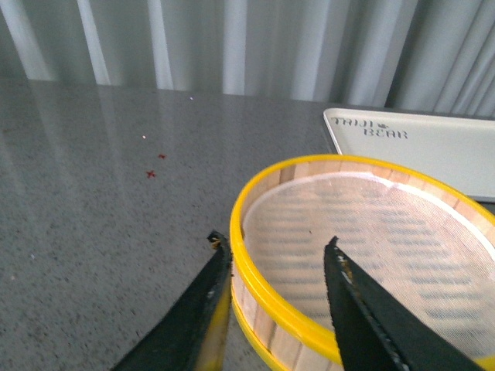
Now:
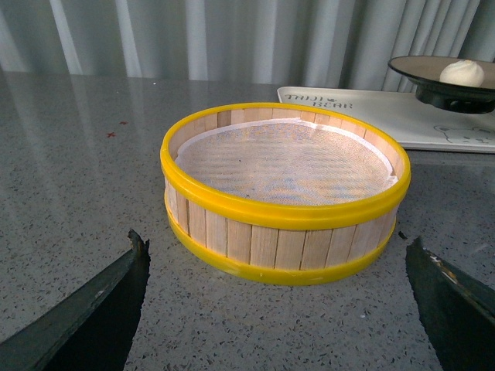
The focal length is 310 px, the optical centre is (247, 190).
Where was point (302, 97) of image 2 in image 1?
[350, 122]
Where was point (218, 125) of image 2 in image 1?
[280, 181]
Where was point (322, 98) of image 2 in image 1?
[372, 123]
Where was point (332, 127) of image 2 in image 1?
[412, 187]
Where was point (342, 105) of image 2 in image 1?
[396, 134]
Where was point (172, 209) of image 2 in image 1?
[245, 311]
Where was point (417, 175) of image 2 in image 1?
out of view
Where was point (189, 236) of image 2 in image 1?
[269, 352]
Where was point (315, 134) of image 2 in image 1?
[389, 192]
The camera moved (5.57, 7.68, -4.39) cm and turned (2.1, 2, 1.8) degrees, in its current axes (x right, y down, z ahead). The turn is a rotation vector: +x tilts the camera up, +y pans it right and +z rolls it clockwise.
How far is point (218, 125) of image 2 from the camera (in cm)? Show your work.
Same point in image 1: (280, 181)
Lens distortion: small
With the camera's turn undone = (280, 181) rotated by (-2.1, -2, -1.8) degrees = (269, 192)
Disparity in y = 192 - 125 = 67 px
Pixels from centre = 192 - 190 = 2 px
Depth = (focal length * move down - pixels from centre * move ahead) / disparity = (310 * 7.68 - 2 * (-4.39)) / 67 = (2380.8 - (-8.78)) / 67 = 2389.58 / 67 = 35.7 cm
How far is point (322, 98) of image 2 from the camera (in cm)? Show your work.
Same point in image 1: (372, 123)
Lens distortion: small
With the camera's turn undone = (372, 123) rotated by (-2.1, -2, -1.8) degrees = (357, 132)
Disparity in x = 357 - 322 = 35 px
Pixels from centre = 357 - 247 = 110 px
Depth = (focal length * move right - pixels from centre * move ahead) / disparity = (310 * 5.57 - 110 * (-4.39)) / 35 = (1726.7 - (-482.9)) / 35 = 2209.6 / 35 = 63.1 cm
